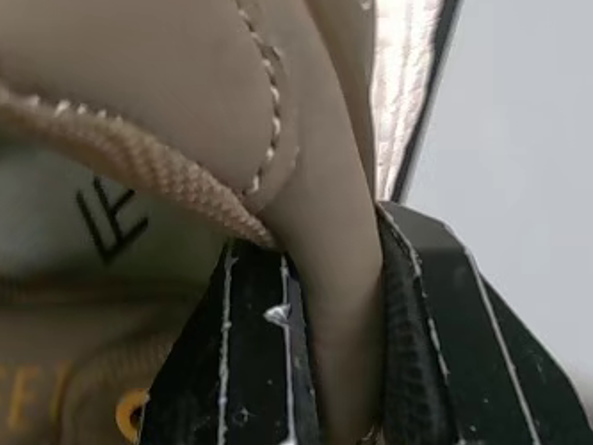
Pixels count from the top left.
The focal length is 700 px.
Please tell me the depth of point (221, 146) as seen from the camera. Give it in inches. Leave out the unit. 2.6
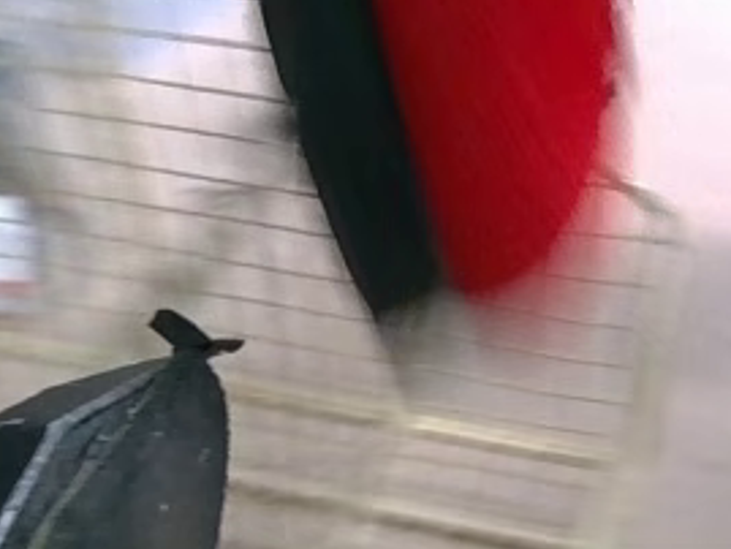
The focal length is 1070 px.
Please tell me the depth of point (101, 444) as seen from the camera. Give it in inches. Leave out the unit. 3.0
